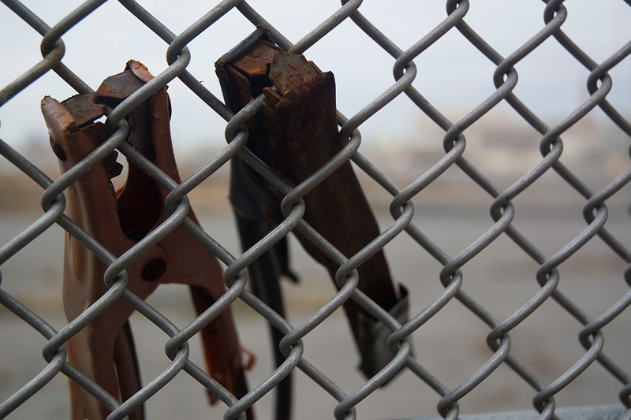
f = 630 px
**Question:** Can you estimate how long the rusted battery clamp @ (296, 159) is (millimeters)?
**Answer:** 165

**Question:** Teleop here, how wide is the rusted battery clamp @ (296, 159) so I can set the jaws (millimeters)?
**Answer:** 57

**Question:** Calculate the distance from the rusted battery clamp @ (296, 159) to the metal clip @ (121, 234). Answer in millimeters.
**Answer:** 86

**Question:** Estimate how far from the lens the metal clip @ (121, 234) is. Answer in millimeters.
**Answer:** 287

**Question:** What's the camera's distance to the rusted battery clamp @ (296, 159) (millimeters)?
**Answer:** 289

